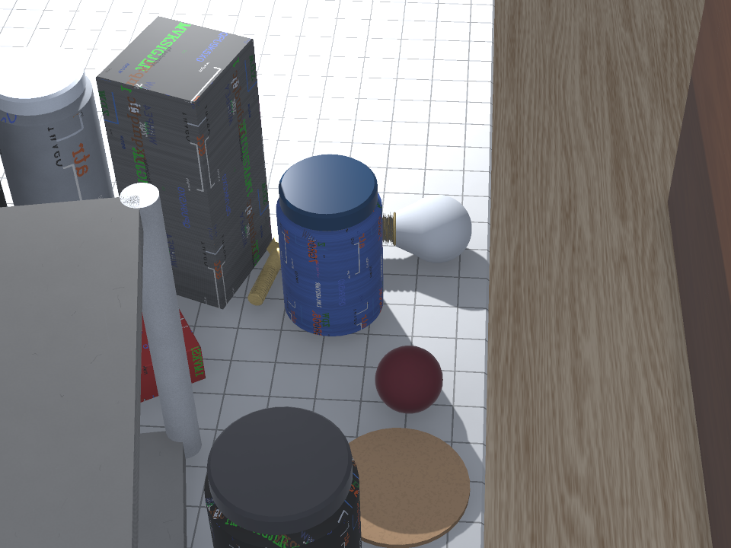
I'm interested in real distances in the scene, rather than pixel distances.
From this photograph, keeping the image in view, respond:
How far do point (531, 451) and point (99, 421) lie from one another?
1.164 m

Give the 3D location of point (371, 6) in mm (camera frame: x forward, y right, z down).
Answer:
(1224, 5, -253)

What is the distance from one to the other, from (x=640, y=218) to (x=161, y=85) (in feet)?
4.314

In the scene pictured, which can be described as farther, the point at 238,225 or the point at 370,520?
the point at 238,225

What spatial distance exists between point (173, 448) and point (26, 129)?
25.5cm

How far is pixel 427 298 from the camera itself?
94.0 cm

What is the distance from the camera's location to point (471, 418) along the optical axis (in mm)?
858

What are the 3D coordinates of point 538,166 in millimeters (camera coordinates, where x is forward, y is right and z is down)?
(2110, 282, -175)

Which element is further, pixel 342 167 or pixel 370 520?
pixel 342 167

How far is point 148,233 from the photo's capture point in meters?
0.704

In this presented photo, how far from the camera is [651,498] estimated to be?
1630 millimetres

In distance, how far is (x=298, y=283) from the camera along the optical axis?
0.882 m

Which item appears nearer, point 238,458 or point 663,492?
point 238,458

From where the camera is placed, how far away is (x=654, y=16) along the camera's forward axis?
7.946 ft

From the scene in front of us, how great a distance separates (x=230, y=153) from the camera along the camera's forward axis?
875 millimetres

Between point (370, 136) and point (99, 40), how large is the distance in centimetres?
29.0

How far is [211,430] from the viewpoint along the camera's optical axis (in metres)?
0.855
